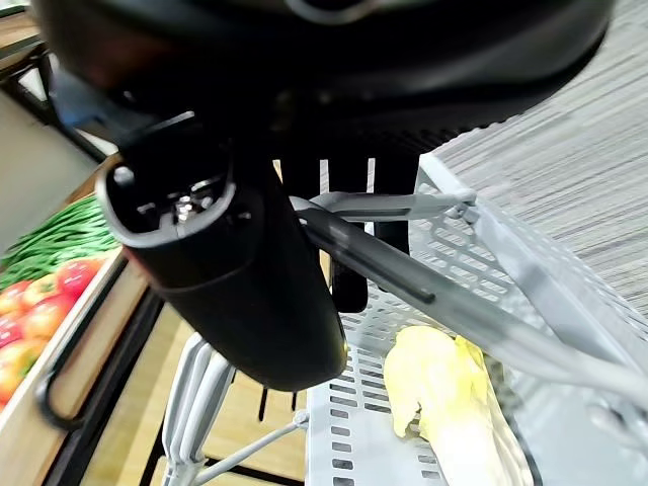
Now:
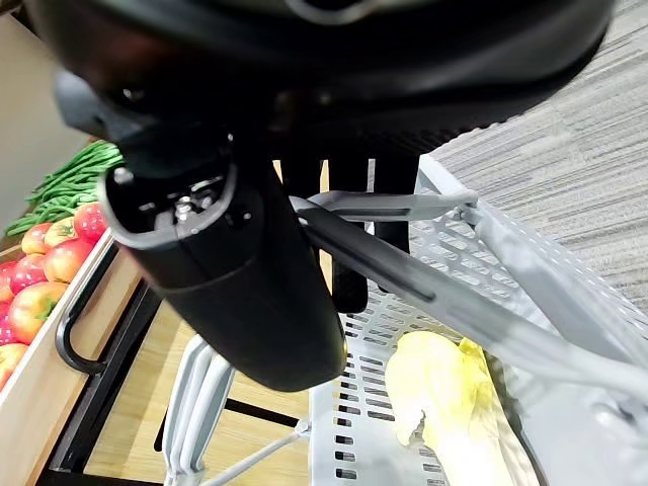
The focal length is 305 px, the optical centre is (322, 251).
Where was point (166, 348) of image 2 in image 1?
[144, 403]
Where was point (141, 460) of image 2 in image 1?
out of view
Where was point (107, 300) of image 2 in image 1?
[88, 354]
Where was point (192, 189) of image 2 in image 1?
on the gripper
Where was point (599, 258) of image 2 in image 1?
hidden
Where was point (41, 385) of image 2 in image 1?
[18, 444]
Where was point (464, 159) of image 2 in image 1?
hidden
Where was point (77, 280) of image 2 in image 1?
[59, 336]
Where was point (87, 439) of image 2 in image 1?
out of view
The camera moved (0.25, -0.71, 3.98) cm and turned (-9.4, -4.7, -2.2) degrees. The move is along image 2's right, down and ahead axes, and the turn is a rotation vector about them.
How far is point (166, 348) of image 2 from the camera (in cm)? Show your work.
In image 1: (144, 403)
Lens distortion: small
With the camera's turn undone = (144, 403) rotated by (9.4, 4.7, 2.2) degrees = (181, 334)
Shift in x = 181 − 166 = 15 px
Pixels from centre = 181 − 322 = -141 px
Depth = (focal length × move right − pixels from centre × move ahead) ÷ shift = (305 × 0.25 − (-141) × 3.98) ÷ 15 = (76.25 − (-561.18)) ÷ 15 = 637.43 ÷ 15 = 42.5 cm
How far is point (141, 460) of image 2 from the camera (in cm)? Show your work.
In image 1: out of view, so can't triangulate
Depth ≈ 37.4 cm
